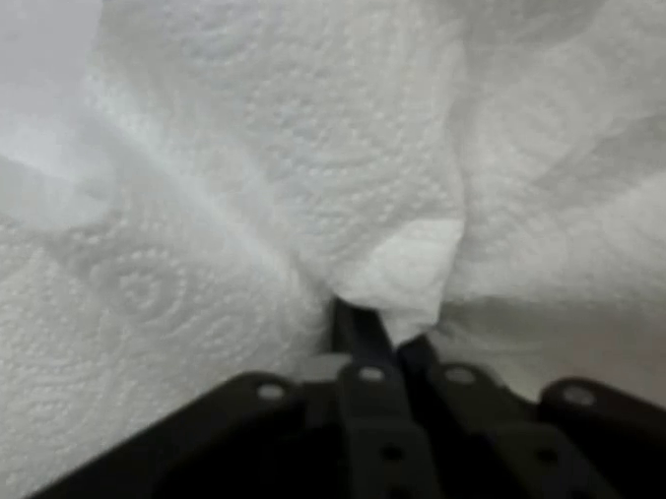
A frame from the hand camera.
**Question:** Tell me the distance from the camera to the point at (664, 204). Measure in centimeters. Format: JSON
**Answer:** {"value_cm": 14.6}

**Question:** Tell me the distance from the camera to the tissue near (293, 126). Measure in centimeters. Format: JSON
**Answer:** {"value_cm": 14.2}

**Question:** Tell me the distance from the camera to the point at (570, 109). Measure in centimeters. Format: JSON
**Answer:** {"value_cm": 14.6}

**Question:** Tell me the distance from the camera to the point at (562, 11). Measure in centimeters. Format: JSON
**Answer:** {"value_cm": 14.4}

**Question:** Tell me the distance from the camera to the point at (630, 63). Measure in centimeters. Format: JSON
**Answer:** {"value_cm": 14.3}

**Question:** Tell me the distance from the camera to the point at (371, 163). Measure in centimeters. Format: JSON
**Answer:** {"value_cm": 14.3}

**Question:** i need the depth for the point at (596, 58)
Measure in centimeters. Format: JSON
**Answer:** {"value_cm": 14.4}

